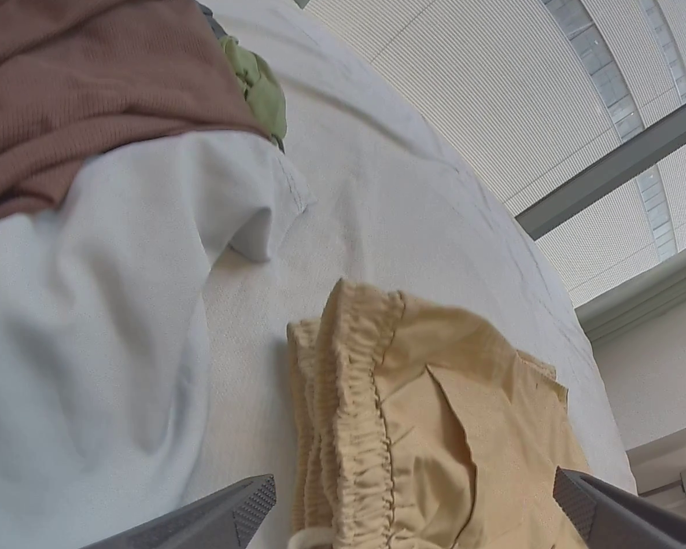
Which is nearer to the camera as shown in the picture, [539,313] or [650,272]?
[539,313]

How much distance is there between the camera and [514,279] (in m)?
0.581

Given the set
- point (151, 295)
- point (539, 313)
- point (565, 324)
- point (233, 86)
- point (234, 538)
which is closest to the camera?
point (234, 538)

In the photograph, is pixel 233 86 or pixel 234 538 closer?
pixel 234 538

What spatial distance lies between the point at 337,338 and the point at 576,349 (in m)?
0.943

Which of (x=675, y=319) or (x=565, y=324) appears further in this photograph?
(x=675, y=319)

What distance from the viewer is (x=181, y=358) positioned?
119mm

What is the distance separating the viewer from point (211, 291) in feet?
0.538

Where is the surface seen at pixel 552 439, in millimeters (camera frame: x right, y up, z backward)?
(252, -198, -270)

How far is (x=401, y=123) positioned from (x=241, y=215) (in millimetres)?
595

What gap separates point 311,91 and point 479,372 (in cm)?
42.1

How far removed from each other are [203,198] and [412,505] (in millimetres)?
169

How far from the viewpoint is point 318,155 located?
32.5 centimetres

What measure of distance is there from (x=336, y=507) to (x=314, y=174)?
27.7 centimetres

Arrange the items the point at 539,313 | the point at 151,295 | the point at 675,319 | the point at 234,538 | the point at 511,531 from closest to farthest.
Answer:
the point at 234,538
the point at 151,295
the point at 511,531
the point at 539,313
the point at 675,319

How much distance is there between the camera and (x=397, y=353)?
142 mm

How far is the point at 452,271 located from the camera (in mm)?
374

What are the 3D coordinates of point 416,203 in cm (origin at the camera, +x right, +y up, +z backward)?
(10.3, 10.5, -42.6)

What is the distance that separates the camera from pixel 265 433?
135mm

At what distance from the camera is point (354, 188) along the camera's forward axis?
1.087 feet

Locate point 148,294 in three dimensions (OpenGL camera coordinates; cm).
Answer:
(-7.3, -0.5, -10.5)

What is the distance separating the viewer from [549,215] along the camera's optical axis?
1239mm

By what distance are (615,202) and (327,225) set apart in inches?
64.60
